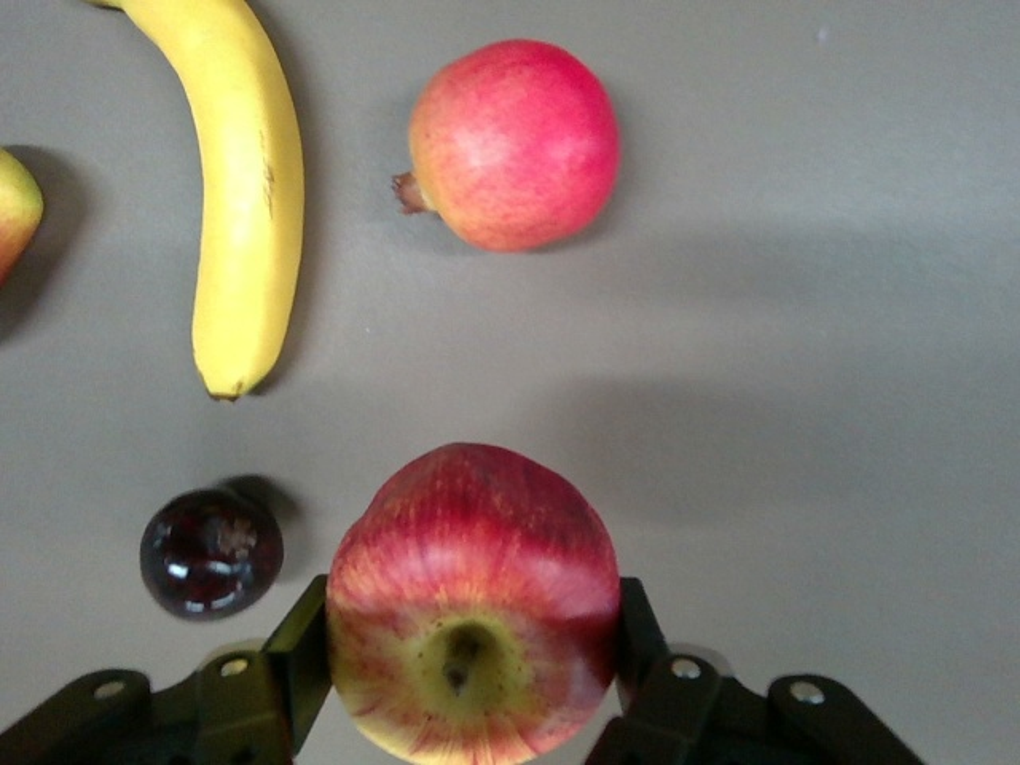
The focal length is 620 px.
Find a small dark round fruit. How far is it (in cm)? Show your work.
Pixel: (211, 553)
Edges: (195, 491), (227, 616)
Span in the image = sqrt((227 - 195)**2 + (616 - 491)**2) = 129 px
Real span ~ 5.8 cm
Depth = focal length * real span / span in the image = 620 * 5.8 / 129 = 27.9 cm
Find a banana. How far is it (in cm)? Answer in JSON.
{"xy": [252, 192], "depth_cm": 24.5}
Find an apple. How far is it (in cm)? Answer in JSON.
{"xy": [472, 558], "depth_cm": 12.5}
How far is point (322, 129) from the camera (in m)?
0.274
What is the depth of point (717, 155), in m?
0.266
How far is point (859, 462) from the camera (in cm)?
29.3
